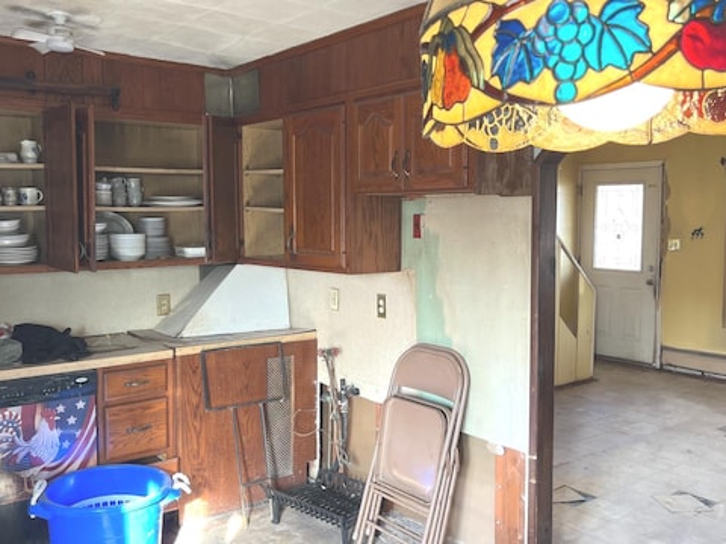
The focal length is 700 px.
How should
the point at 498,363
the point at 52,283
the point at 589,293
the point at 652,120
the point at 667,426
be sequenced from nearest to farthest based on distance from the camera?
the point at 652,120 → the point at 498,363 → the point at 52,283 → the point at 667,426 → the point at 589,293

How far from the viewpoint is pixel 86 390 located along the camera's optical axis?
330 cm

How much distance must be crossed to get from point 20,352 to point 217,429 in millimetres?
1027

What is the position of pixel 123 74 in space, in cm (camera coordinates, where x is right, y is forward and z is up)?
(-126, 370, 104)

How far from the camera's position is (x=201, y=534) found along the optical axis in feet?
11.6

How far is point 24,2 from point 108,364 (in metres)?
1.63

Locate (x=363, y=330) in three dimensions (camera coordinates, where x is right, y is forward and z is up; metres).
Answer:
(0.00, 3.68, -0.31)

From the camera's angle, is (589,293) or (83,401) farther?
(589,293)

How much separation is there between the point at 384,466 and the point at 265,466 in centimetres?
85

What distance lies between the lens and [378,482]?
10.8 feet

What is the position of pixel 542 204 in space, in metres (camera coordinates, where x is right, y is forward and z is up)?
(0.70, 2.75, 0.26)

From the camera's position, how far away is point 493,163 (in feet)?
8.83

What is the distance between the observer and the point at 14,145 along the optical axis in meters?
3.67

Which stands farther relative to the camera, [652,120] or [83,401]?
[83,401]

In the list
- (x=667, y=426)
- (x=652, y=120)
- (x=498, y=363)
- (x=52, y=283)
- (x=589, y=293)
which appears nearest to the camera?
(x=652, y=120)

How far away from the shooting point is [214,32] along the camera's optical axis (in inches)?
127

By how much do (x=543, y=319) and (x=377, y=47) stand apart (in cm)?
138

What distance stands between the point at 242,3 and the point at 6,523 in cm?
253

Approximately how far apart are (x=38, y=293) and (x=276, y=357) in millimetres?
1305

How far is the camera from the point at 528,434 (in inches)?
113

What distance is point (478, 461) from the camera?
310 centimetres

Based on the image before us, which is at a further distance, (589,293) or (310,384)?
(589,293)

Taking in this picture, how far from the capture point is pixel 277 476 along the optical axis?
12.7 feet
